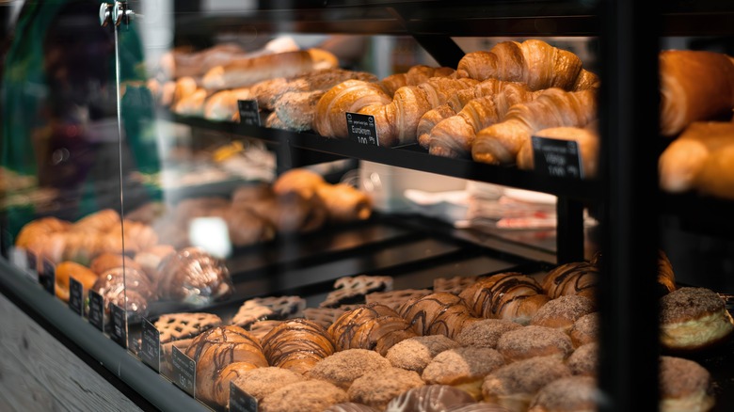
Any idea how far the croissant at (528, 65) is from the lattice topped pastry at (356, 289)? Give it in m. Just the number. 0.51
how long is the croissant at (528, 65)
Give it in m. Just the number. 0.15
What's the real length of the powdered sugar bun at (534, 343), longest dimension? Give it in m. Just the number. 0.08
